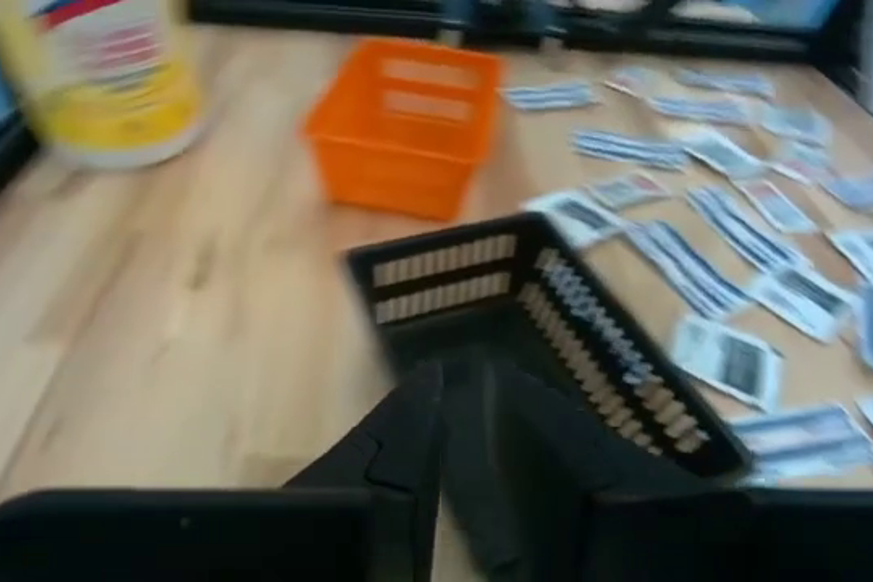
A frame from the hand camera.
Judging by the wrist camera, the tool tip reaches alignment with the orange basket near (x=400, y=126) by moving up.
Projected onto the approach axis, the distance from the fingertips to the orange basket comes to 14 inches.
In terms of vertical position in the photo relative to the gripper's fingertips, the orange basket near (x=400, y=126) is further up.
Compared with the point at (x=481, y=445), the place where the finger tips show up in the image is higher.
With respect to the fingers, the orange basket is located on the left.
